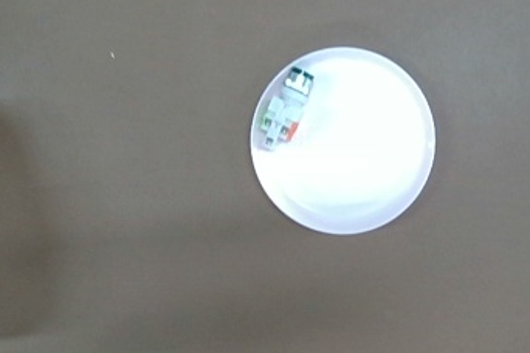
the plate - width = 7 inches
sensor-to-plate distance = 24 inches
